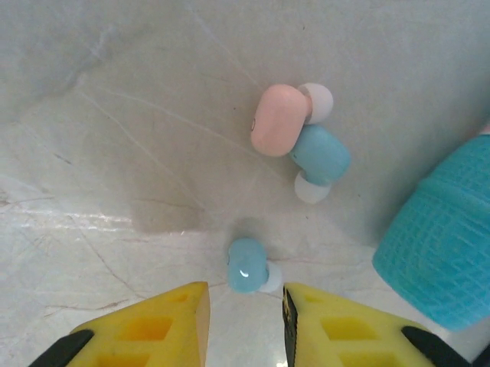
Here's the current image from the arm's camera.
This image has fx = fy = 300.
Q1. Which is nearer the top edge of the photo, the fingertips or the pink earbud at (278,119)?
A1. The pink earbud at (278,119)

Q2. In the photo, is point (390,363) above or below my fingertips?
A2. Below

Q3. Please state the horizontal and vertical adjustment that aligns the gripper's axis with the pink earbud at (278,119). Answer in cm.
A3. Right by 0.9 cm; up by 5.1 cm

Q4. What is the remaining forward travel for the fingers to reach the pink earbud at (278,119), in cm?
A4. 1.8 cm

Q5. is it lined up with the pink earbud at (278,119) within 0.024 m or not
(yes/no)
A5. No

